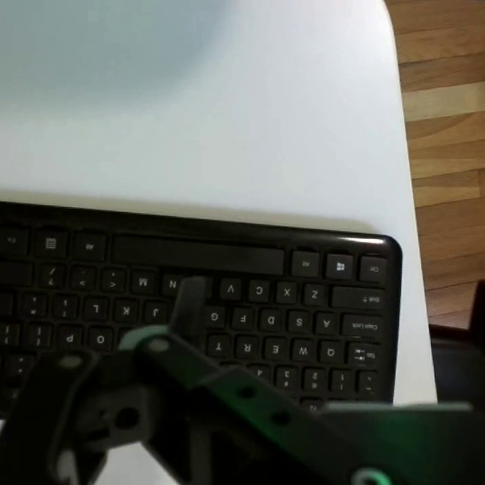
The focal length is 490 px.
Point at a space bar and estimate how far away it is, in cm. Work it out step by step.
Location: (150, 251)
Opposite edges: (113, 248), (283, 262)
Apparent span = sqrt((283 - 113)^2 + (262 - 248)^2) = 171 px
Actual span: about 11.2 cm
Distance = focal length * actual span / apparent span = 490 * 11.2 / 171 = 32.1 cm
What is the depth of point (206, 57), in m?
0.336
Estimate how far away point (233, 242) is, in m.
0.330
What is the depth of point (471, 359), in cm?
43.1
